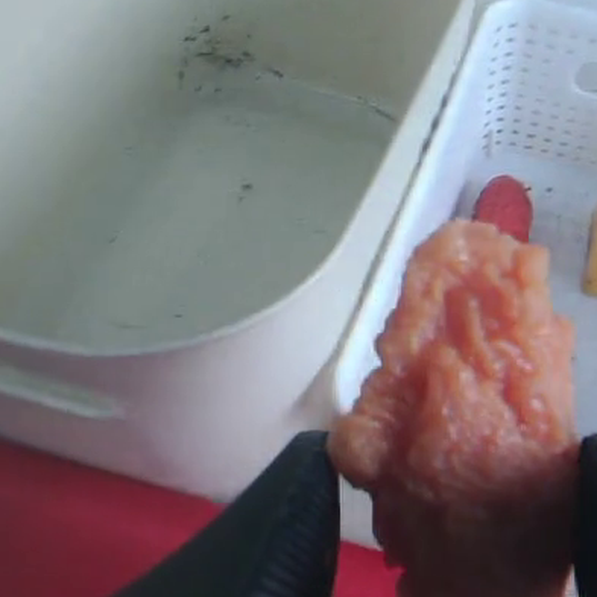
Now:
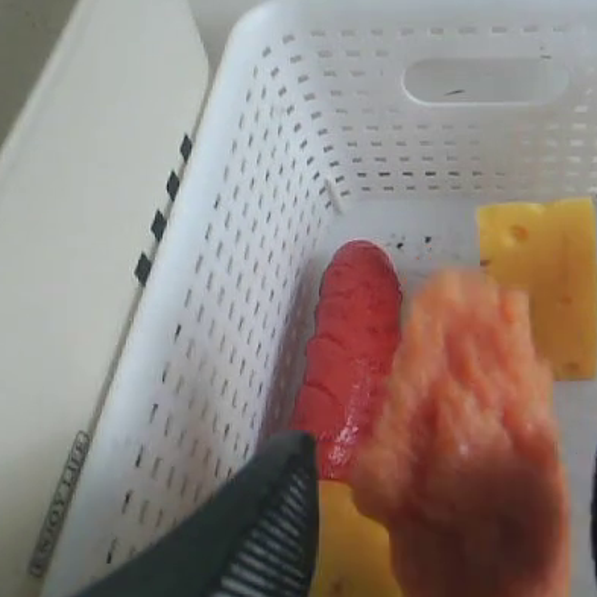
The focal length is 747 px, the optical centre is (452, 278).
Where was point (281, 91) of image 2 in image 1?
[493, 59]
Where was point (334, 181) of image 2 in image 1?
[495, 132]
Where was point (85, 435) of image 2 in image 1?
[389, 226]
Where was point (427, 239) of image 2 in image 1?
[549, 189]
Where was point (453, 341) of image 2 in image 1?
moved
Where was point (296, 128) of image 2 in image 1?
[490, 87]
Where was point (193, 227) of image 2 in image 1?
[448, 128]
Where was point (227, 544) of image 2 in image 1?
on the gripper
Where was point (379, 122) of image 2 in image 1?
[544, 97]
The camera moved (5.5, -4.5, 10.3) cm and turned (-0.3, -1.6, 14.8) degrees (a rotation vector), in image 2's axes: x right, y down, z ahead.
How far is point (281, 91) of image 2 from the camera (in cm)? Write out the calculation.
Match in image 1: (493, 59)
Lens distortion: small
With the camera's turn undone = (493, 59) rotated by (0.3, 1.6, -14.8) degrees = (456, 49)
Disparity in x = 456 - 281 = 175 px
Pixels from centre = 456 - 452 = 4 px
Depth = (focal length * move right - pixels from centre * move ahead) / disparity = (747 * 5.5 - 4 * 10.3) / 175 = (4108.5 - 41.2) / 175 = 4067.3 / 175 = 23.2 cm
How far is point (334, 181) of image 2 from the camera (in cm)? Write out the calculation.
Match in image 1: (495, 132)
Lens distortion: small
With the camera's turn undone = (495, 132) rotated by (0.3, 1.6, -14.8) degrees = (476, 119)
Disparity in x = 476 - 334 = 142 px
Pixels from centre = 476 - 452 = 24 px
Depth = (focal length * move right - pixels from centre * move ahead) / disparity = (747 * 5.5 - 24 * 10.3) / 142 = (4108.5 - 247.2) / 142 = 3861.3 / 142 = 27.2 cm
